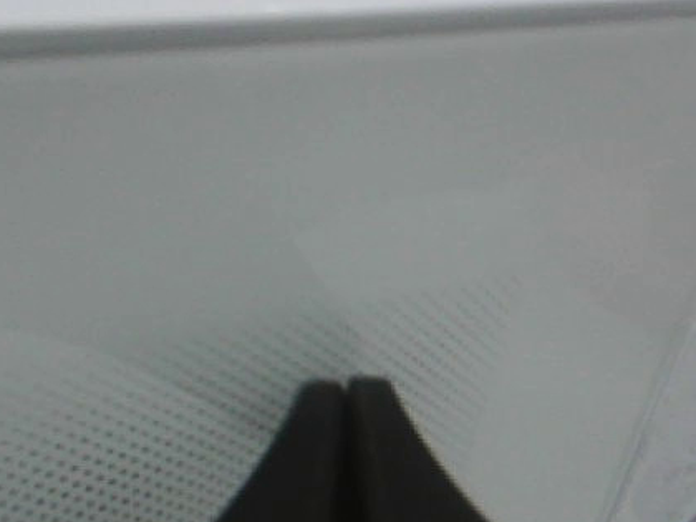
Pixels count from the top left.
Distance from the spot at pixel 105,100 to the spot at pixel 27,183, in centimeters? 1.3 centimeters
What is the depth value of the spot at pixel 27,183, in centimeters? 9.3 centimeters
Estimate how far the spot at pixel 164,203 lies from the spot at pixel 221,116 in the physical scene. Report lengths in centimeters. 1.3 centimeters
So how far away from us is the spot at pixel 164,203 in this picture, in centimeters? 10.1 centimeters
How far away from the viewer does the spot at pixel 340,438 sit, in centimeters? 10.0 centimeters
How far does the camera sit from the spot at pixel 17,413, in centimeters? 10.8 centimeters
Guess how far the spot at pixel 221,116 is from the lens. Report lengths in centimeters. 9.9 centimeters
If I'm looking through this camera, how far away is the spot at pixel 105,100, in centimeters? 9.2 centimeters
